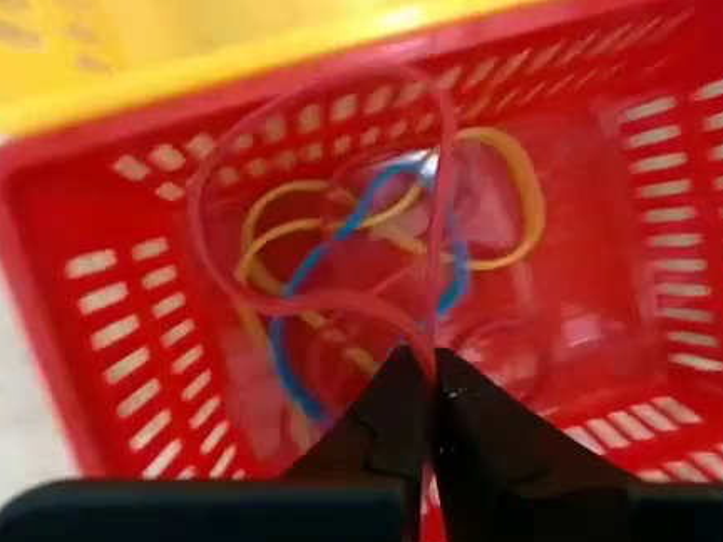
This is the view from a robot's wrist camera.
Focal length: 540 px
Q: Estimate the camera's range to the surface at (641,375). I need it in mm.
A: 159 mm
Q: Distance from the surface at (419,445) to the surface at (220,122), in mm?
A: 62 mm
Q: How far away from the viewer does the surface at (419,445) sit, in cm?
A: 6.7 cm
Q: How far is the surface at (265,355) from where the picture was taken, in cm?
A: 14.5 cm
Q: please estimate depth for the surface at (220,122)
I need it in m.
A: 0.093 m
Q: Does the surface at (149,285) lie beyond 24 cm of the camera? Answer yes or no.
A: no
